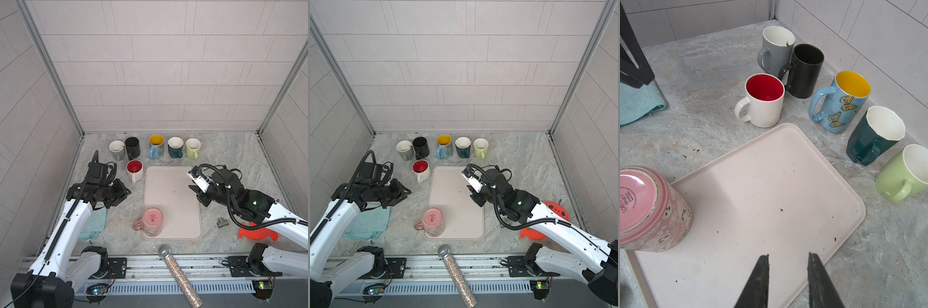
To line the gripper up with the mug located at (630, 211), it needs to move 6.7 inches to the left.
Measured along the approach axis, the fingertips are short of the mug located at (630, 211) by 3.5 inches.
